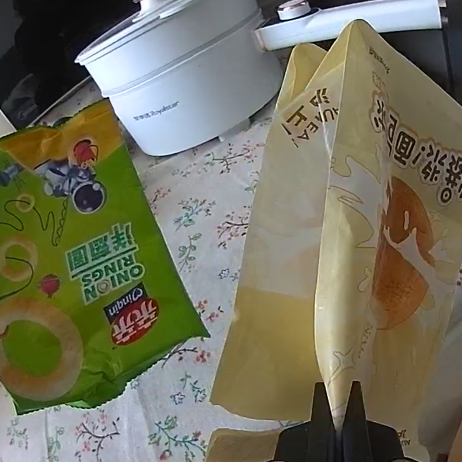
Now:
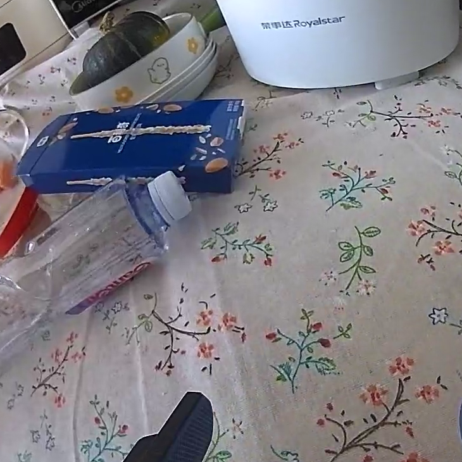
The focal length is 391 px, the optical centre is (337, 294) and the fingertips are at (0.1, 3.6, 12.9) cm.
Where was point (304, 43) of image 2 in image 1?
[163, 123]
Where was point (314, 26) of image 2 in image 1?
[163, 112]
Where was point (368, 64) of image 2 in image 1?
[208, 126]
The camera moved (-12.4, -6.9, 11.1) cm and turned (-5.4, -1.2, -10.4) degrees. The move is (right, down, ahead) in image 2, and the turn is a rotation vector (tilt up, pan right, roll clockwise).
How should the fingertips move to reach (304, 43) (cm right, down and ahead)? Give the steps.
Match in image 1: (163, 123)
Lens distortion: too large to triangulate
Depth by eye ≈ 24.8 cm
Right of the camera ≈ -2.5 cm
Down from the camera ≈ -18.8 cm
From the fingertips = (right, down, depth) - fingertips = (-2.5, -18.8, 24.8) - (0.1, 3.6, 12.9) = (-2.6, -22.4, 11.9) cm
Would closing now pinch that exact spot? no
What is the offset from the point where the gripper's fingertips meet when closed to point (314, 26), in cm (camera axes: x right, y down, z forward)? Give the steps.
Match in image 1: (163, 112)
Lens distortion: too large to triangulate
Depth by eye ≈ 23.4 cm
Right of the camera ≈ -1.7 cm
Down from the camera ≈ -19.4 cm
From the fingertips = (right, down, depth) - fingertips = (-1.7, -19.4, 23.4) - (0.1, 3.6, 12.9) = (-1.8, -23.0, 10.5) cm
Would closing now pinch that exact spot? no
